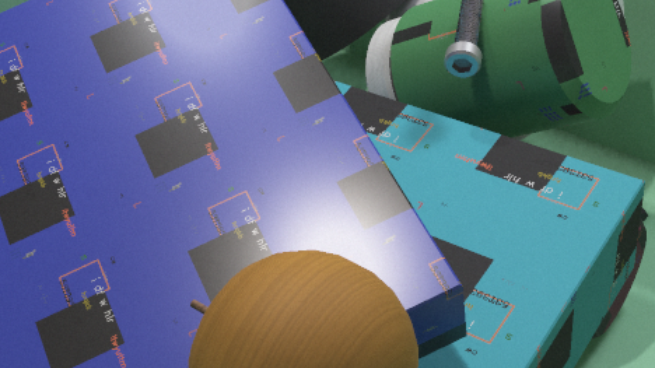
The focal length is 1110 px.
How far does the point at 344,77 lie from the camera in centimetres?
76.0

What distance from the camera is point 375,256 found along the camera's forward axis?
0.363 meters

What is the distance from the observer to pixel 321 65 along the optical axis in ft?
1.345

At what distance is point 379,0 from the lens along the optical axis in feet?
1.968

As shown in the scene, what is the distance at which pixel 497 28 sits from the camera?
49.7 centimetres

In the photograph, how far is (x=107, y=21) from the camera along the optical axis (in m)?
0.437

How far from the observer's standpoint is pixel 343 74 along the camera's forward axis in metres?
0.763
